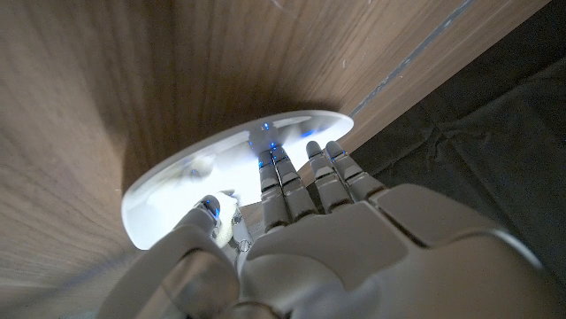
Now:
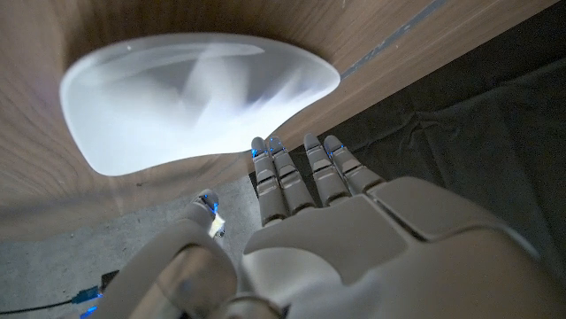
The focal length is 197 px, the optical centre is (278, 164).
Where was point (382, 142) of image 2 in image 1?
[406, 159]
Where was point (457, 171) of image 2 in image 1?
[501, 177]
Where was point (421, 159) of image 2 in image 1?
[455, 171]
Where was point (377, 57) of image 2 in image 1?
[383, 89]
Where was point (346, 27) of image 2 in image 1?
[349, 79]
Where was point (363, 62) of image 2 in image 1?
[371, 97]
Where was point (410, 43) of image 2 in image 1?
[414, 70]
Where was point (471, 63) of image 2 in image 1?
[483, 67]
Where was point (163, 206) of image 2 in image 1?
hidden
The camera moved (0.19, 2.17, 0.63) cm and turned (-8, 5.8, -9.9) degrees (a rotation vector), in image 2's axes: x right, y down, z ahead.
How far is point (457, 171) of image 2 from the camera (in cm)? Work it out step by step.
In image 1: (501, 177)
Lens distortion: small
Without the rotation = (501, 177) rotated by (8, -5.8, 9.9) degrees = (455, 182)
Disparity in y = 182 − 171 = 11 px
Pixels from centre = 182 − 164 = 18 px
Depth = (focal length × move down − pixels from centre × move ahead) ÷ disparity = (197 × 2.17 − 18 × 0.63) ÷ 11 = (427.49 − 11.34) ÷ 11 = 416.15 ÷ 11 = 37.8 cm
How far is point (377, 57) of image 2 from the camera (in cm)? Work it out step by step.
In image 1: (383, 89)
Lens distortion: small, but non-square pixels can throw off triangulation
Estimated depth ≈ 24.0 cm
